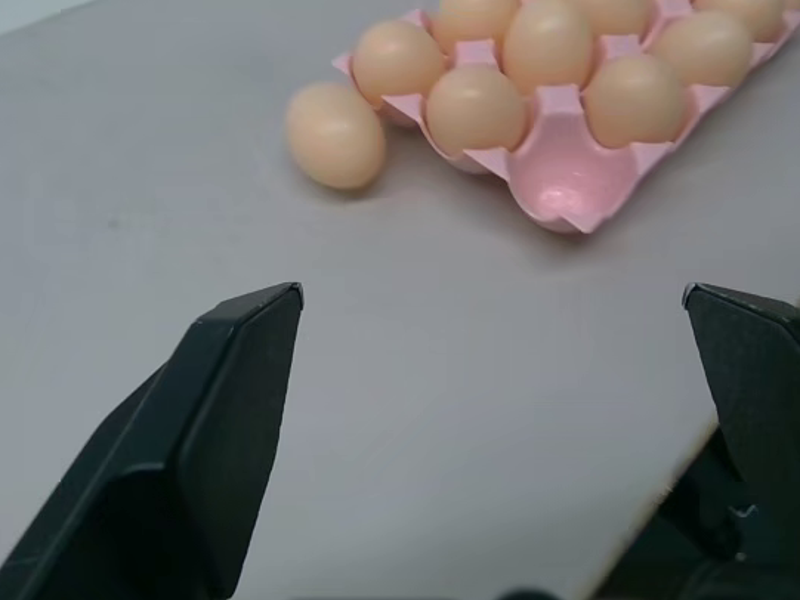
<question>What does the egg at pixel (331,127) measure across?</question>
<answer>3.7 centimeters</answer>
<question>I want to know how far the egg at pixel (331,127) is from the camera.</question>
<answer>22.2 centimeters</answer>
